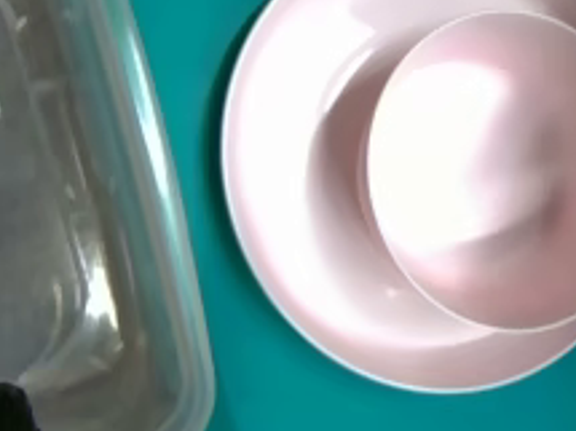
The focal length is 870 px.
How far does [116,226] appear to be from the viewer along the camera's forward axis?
320 mm

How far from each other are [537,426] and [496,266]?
7.2 centimetres

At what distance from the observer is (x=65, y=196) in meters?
0.325

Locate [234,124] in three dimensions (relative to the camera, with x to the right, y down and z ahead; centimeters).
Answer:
(-1.8, -3.4, 32.6)

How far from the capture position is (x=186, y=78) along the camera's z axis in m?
0.337

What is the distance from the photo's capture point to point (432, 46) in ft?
1.120

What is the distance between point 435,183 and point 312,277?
0.209ft

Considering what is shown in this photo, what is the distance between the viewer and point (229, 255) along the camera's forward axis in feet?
1.110

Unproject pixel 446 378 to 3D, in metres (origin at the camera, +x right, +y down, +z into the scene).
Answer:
(0.062, 0.063, 0.339)

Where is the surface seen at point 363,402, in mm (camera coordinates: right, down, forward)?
(31, 73, 348)

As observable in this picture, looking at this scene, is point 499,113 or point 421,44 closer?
point 421,44

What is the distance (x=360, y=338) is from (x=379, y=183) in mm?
61

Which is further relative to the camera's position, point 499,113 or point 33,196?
point 499,113

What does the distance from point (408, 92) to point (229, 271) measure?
10.0 cm

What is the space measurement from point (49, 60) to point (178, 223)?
0.118 meters

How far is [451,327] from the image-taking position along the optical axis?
34.9cm

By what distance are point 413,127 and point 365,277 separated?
0.064 metres

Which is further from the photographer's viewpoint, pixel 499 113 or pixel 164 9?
pixel 499 113

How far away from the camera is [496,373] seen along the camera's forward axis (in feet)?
1.128

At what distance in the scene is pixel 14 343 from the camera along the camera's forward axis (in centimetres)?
31.9

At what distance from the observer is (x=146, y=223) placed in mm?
236
